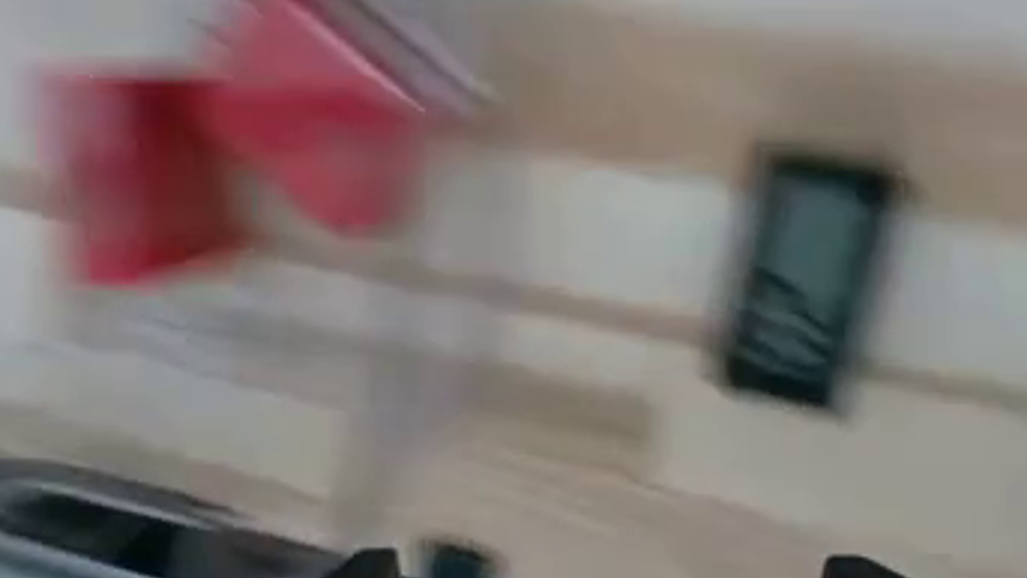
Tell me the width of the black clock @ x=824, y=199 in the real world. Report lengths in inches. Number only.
1.2
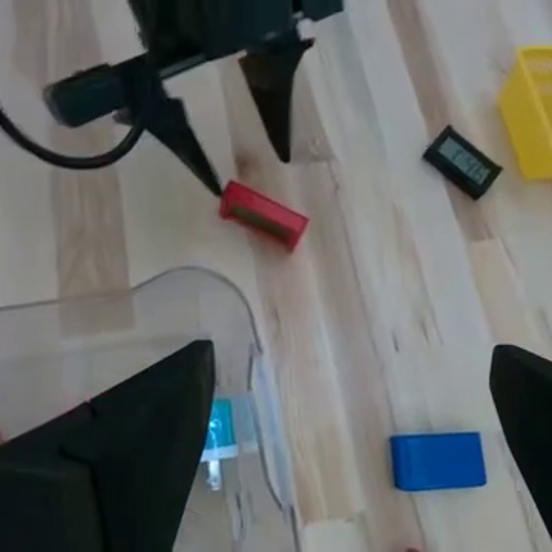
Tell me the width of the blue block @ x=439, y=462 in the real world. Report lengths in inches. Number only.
1.3
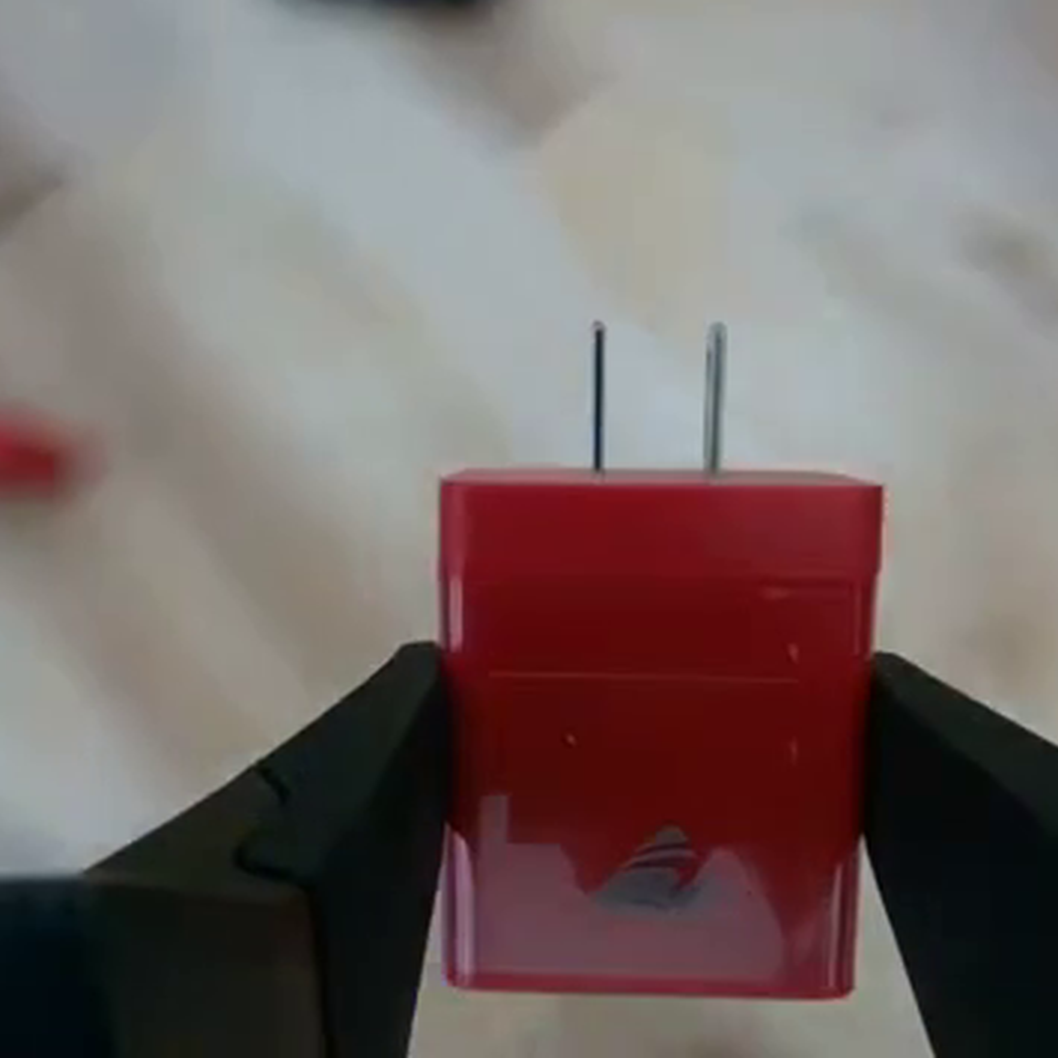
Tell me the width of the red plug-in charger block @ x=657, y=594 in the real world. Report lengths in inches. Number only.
1.6
